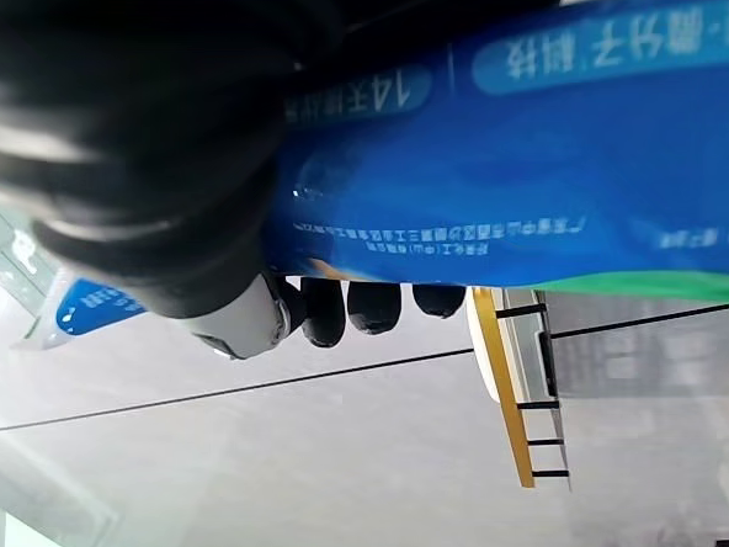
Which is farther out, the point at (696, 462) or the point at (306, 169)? The point at (696, 462) is the more distant one.
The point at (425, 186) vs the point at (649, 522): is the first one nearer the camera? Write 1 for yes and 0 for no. 1
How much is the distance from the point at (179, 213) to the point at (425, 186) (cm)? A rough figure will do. Approximately 4 centimeters.
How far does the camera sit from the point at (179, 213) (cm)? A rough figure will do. Its depth is about 6 centimeters.
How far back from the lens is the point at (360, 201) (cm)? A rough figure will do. Approximately 8 centimeters.
